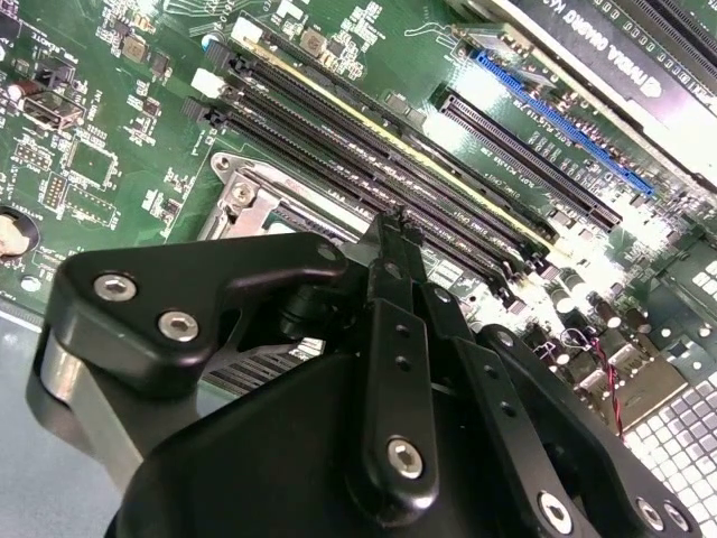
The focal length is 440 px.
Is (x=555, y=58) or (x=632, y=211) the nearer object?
(x=555, y=58)

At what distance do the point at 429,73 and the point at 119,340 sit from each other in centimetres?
14.0

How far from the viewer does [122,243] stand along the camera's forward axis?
19.6 cm

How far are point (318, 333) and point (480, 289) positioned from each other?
0.383ft

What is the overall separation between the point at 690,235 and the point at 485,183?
9.7 cm

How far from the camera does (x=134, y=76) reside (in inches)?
6.39

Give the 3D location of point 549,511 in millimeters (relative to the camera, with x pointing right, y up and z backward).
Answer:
(28, -36, -64)

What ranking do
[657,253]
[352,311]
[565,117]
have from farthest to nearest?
[657,253] → [565,117] → [352,311]

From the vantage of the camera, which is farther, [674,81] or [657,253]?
[657,253]

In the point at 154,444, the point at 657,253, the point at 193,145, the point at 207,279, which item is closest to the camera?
the point at 154,444

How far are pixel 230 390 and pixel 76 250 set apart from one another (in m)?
0.10

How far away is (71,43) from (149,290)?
135mm

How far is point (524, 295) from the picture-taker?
0.612 feet

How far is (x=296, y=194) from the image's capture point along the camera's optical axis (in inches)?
7.25

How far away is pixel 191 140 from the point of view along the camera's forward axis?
174mm

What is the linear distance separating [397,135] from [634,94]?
8.1 cm

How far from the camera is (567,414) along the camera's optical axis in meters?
0.10

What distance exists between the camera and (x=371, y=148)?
0.558ft

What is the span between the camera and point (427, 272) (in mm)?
202

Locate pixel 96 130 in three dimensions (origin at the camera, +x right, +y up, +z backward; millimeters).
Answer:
(-102, 53, -172)

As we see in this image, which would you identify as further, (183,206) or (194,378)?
(183,206)

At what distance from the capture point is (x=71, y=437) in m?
0.08

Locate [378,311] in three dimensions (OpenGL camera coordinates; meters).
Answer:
(0.004, -0.010, -0.096)
